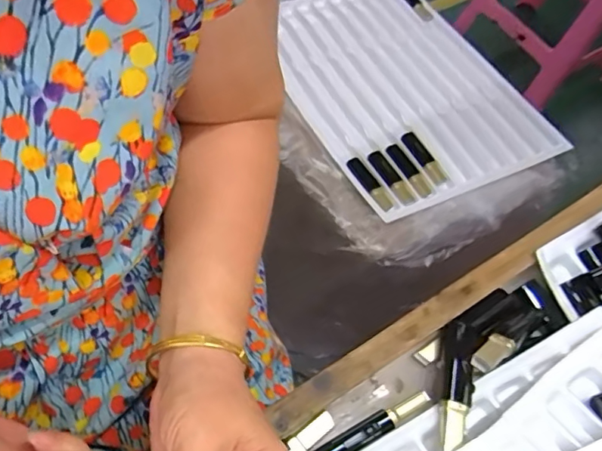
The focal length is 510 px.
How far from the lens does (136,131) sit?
22.9 cm

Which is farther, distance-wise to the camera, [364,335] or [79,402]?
[364,335]

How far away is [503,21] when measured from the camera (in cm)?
160.0

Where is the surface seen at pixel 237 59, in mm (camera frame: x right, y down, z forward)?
(-37, -89, 291)

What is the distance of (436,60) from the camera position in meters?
0.871

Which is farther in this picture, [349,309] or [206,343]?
[349,309]

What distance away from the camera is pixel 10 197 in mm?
193

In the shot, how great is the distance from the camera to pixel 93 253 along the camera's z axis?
0.910 feet

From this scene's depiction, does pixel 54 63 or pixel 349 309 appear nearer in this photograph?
pixel 54 63

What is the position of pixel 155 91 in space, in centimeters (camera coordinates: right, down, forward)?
(-6.4, -5.8, 22.3)

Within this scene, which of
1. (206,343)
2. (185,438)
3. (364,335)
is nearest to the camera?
(185,438)

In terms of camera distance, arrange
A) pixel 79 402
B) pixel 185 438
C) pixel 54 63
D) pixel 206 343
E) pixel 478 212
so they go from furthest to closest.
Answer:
pixel 478 212 → pixel 79 402 → pixel 206 343 → pixel 185 438 → pixel 54 63

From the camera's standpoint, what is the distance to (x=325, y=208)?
2.092 feet

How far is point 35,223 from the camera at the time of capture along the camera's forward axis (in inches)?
7.89

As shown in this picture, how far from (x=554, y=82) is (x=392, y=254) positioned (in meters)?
1.131

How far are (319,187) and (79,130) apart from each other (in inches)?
17.88

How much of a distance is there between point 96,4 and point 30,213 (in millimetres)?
83

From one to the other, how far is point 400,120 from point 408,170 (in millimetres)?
89

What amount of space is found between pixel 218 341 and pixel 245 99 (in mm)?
151

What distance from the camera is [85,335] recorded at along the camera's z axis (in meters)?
0.309

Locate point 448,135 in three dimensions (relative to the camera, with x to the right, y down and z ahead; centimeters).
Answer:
(19.8, -12.1, 78.0)

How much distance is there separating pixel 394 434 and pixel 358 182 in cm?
41.4

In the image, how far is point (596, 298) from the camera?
0.387m
